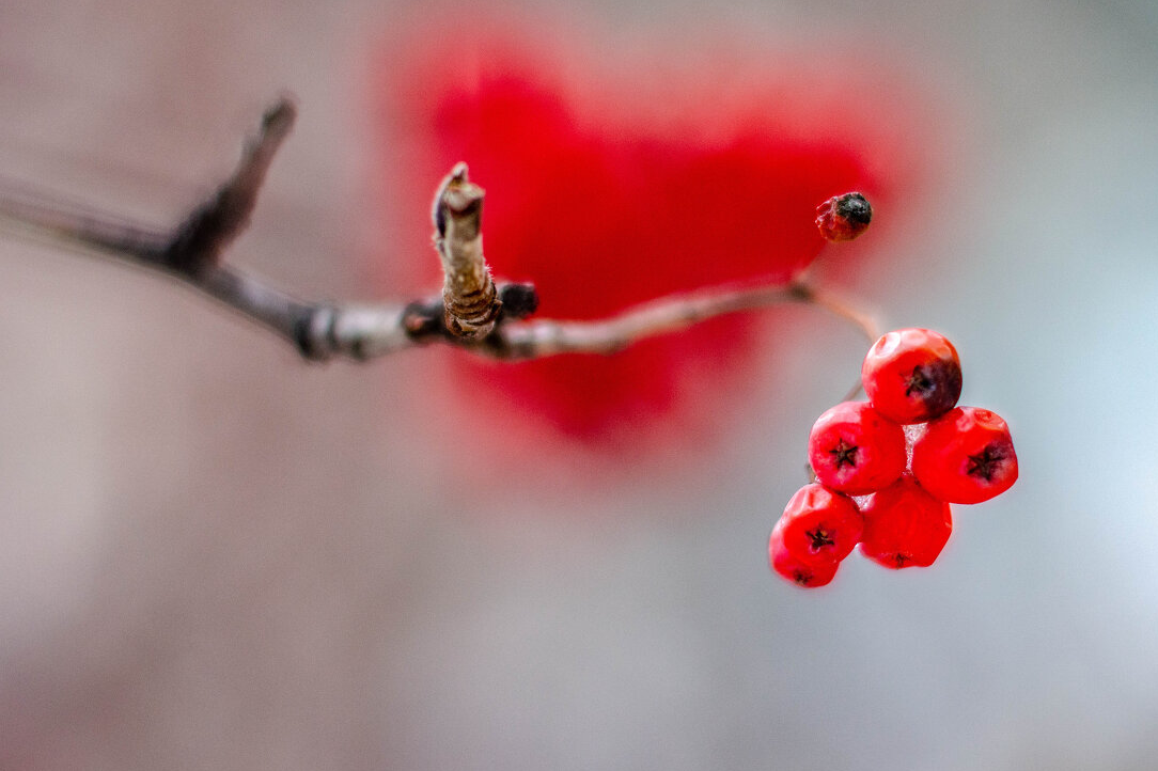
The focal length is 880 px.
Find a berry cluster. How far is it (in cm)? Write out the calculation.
Location: (893, 466)
Opposite edges: (799, 584), (960, 365)
Apparent span = √((960 - 799)² + (584 - 365)²) = 272 px
Real span ≈ 2.2 cm
Depth = focal length × real span / apparent span = 880 × 2.2 / 272 = 7.1 cm
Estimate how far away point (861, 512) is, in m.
0.08
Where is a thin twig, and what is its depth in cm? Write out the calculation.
Location: (464, 258)
Opposite edges: (454, 167), (474, 339)
Apparent span = √((474 - 454)² + (339 - 167)²) = 173 px
Real span ≈ 1.2 cm
Depth = focal length × real span / apparent span = 880 × 1.2 / 173 = 6.1 cm
